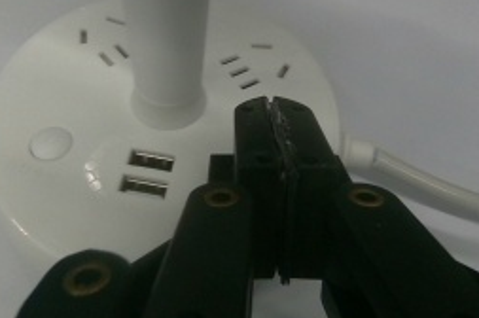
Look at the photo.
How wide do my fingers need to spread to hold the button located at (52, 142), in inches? 0.5 in
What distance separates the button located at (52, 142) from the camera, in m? 0.124 m
